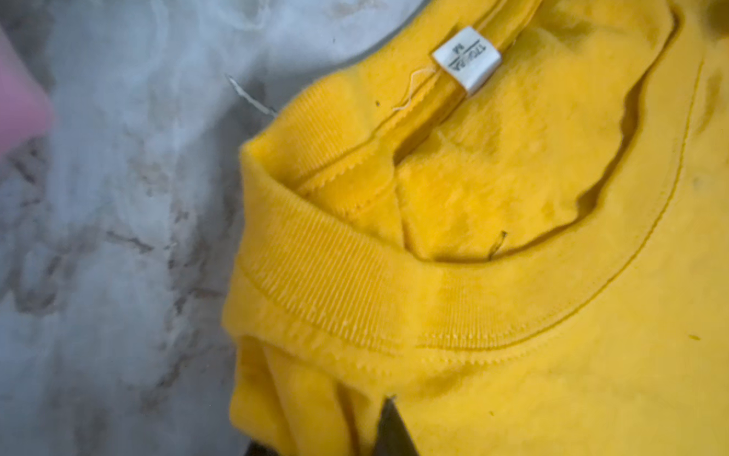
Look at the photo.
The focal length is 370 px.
The image puts the spot at 143,193 at a depth of 8cm.
The real-world distance between the spot at 649,97 and the spot at 315,277 is approximately 13cm.
The camera is separated from the spot at 437,175 by 11cm.
Along the camera's viewing axis, the spot at 315,277 is 8cm out.
The camera sees the spot at 683,445 at a depth of 14cm.
